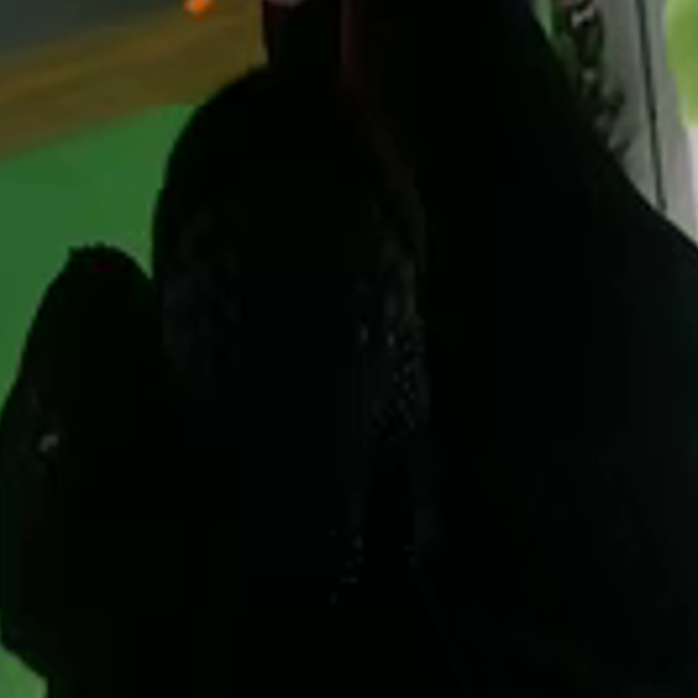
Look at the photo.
1. How far apart are the spot at x=684, y=112 and the spot at x=186, y=7 in real space, point to point?
Approximately 288cm
2. How far apart are the spot at x=642, y=7 and the spot at x=606, y=2 in real space, point to point?
Approximately 19cm
3. How far apart are the spot at x=642, y=28 and the spot at x=13, y=223 in real space, point to point?
Approximately 249cm
4. What's the range from the camera to the spot at x=606, y=2?
Approximately 272cm
5. please estimate depth for the spot at x=642, y=7
Approximately 256cm
6. Please tell me the depth of the spot at x=2, y=196 as seen from the camera.
Approximately 112cm
7. Of the spot at x=186, y=7 and the spot at x=642, y=28, which lies nearer to the camera?
The spot at x=186, y=7
8. For the spot at x=684, y=112 and the spot at x=13, y=223, how much farther from the camera is the first?
Approximately 152cm
